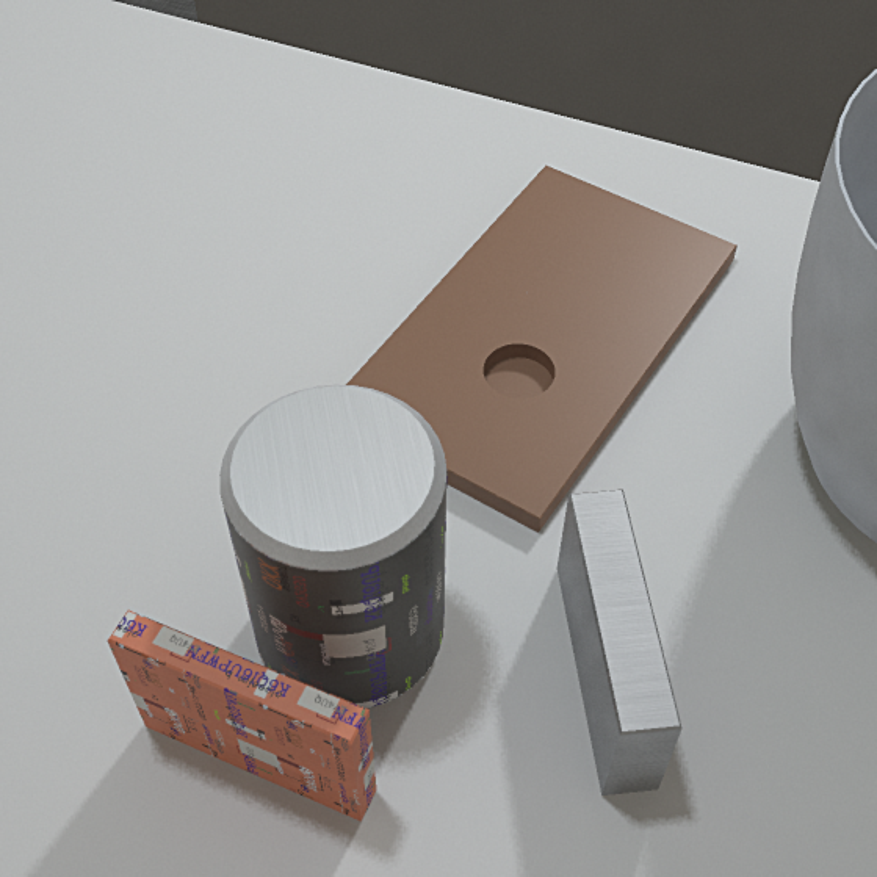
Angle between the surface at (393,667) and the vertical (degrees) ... 0
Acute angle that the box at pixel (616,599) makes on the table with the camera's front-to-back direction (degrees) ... 7
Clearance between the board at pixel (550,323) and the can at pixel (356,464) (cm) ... 4.2
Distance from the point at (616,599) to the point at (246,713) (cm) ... 13.3
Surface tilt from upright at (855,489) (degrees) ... 17
